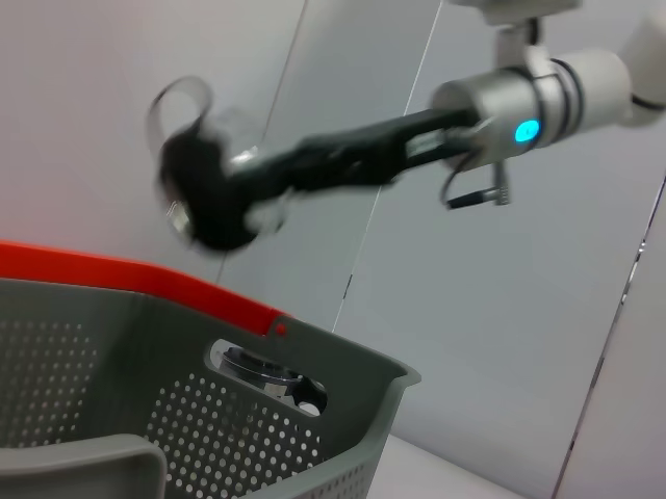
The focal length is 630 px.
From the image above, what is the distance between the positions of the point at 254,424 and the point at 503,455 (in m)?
0.532

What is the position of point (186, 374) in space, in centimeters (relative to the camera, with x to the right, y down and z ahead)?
(-11.3, 9.8, 51.4)

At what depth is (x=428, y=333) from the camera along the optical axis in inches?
37.47

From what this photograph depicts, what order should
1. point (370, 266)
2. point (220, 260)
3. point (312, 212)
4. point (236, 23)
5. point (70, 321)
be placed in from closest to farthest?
point (70, 321) → point (236, 23) → point (220, 260) → point (312, 212) → point (370, 266)

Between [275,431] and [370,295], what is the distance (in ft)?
1.736

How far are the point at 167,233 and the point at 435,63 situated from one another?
21.77 inches

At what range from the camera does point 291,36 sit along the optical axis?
657 mm

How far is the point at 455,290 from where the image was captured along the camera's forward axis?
937 millimetres

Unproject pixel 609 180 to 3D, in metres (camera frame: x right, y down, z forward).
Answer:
(0.380, -0.099, 0.860)

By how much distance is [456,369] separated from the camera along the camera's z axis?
932 mm

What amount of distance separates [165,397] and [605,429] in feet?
2.003

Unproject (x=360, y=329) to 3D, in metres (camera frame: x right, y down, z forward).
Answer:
(0.054, 0.119, 0.999)

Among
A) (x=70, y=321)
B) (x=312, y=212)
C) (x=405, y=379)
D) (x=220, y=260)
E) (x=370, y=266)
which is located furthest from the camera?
(x=370, y=266)

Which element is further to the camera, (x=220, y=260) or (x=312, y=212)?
(x=312, y=212)

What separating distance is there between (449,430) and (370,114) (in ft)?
1.543

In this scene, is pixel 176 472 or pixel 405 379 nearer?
pixel 405 379

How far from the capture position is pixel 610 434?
2.769 ft

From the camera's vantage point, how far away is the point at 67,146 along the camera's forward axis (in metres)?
0.462

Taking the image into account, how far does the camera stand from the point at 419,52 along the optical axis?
3.124 feet

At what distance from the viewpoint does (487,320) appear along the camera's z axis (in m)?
0.917

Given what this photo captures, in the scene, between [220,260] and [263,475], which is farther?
[220,260]

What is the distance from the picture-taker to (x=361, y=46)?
2.600 feet

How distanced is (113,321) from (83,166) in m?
0.122
